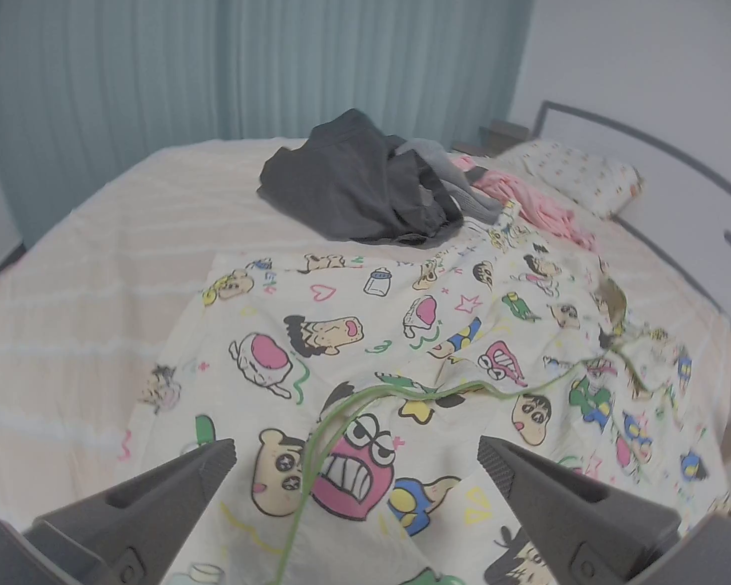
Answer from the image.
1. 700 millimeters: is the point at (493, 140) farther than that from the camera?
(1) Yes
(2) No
(1)
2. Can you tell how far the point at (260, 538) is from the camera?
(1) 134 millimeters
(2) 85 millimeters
(2)
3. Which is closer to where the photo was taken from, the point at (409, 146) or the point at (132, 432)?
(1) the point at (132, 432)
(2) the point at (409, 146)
(1)
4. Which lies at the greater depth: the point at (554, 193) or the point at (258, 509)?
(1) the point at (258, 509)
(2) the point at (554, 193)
(2)
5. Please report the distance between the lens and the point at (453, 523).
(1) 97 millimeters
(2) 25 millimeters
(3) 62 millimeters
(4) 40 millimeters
(1)
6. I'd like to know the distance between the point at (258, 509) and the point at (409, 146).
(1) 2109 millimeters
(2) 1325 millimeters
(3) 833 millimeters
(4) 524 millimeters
(4)
